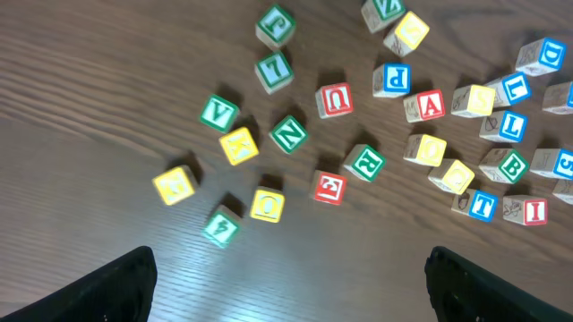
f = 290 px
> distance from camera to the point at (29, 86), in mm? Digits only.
296
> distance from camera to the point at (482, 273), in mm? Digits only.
74
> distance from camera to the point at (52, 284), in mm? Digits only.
308
